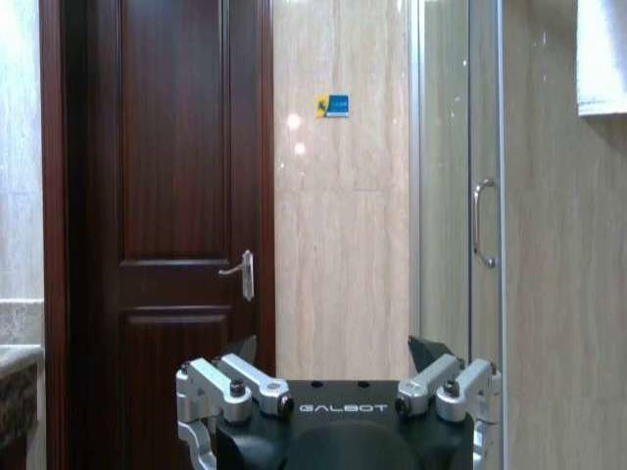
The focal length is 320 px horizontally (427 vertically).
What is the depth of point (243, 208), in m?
1.26
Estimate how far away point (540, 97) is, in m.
1.21
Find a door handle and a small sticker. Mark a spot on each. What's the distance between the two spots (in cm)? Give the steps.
Door handle: pixel (247, 266), depth ≈ 124.9 cm
Small sticker: pixel (331, 105), depth ≈ 118.7 cm
Difference across the image ≈ 56.1 cm
Depth difference = 124.9 - 118.7 = 6.2 cm
Straight-line distance = √(difference across the image² + depth difference²) = √(56.1² + 6.2²) = 56.4 cm
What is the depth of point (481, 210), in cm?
76.7
